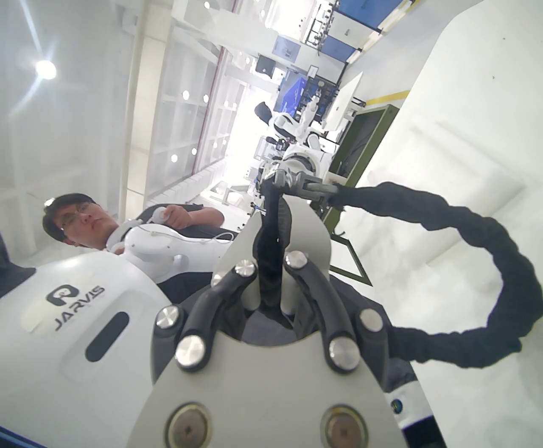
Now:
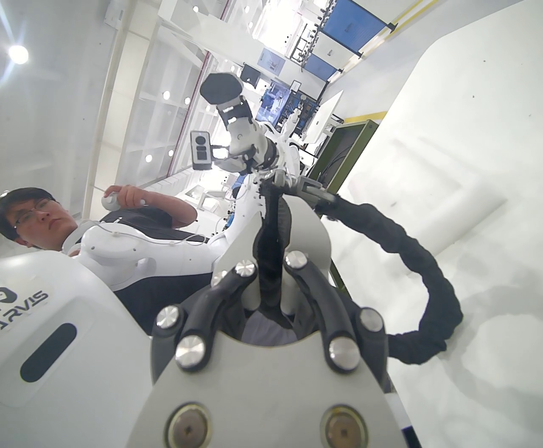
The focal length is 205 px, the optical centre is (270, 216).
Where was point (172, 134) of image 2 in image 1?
[193, 133]
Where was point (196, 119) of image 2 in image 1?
[215, 115]
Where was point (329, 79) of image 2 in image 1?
[348, 59]
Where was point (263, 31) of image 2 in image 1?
[276, 18]
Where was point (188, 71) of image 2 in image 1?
[205, 68]
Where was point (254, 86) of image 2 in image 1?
[270, 76]
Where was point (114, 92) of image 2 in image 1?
[137, 97]
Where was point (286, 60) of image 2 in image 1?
[301, 45]
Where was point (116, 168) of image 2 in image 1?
[145, 170]
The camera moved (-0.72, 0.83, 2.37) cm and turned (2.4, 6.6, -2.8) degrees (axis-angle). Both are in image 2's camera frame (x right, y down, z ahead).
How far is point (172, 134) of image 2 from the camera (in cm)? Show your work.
In image 1: (193, 133)
Lens distortion: small
Without the rotation = (193, 133) rotated by (-2.4, -6.6, 2.8) degrees = (170, 135)
Shift in x = 170 − 172 = -2 px, too small to triangulate
Estimated depth ≈ 563.4 cm
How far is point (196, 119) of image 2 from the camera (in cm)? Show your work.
In image 1: (215, 115)
Lens distortion: small
Without the rotation = (215, 115) rotated by (-2.4, -6.6, 2.8) degrees = (195, 119)
Shift in x = 195 − 196 = -1 px, too small to triangulate
Estimated depth ≈ 587.4 cm
